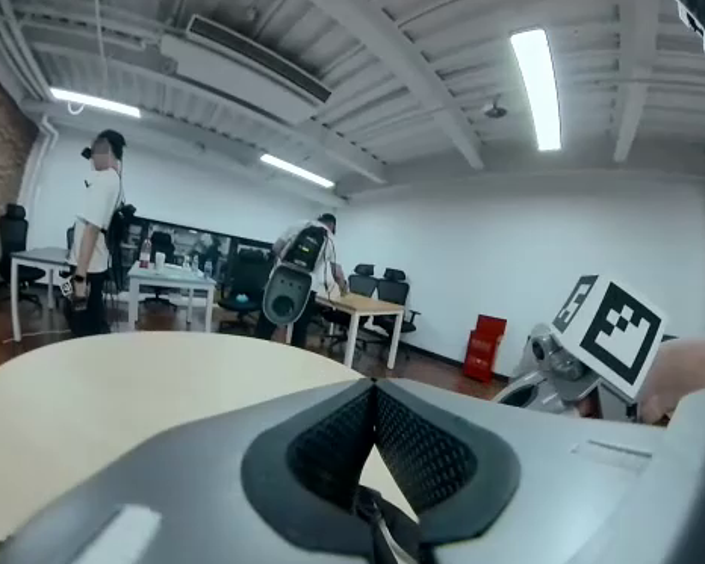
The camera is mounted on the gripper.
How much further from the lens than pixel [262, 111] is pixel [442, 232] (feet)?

2.9 feet.

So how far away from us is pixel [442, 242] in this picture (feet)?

9.9 feet.

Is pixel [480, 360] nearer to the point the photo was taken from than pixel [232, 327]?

Yes.

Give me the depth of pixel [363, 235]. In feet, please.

13.5 feet.

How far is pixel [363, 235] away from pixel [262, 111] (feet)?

8.4 feet.

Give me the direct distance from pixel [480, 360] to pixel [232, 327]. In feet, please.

10.2 feet.

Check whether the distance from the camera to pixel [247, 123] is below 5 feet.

No.

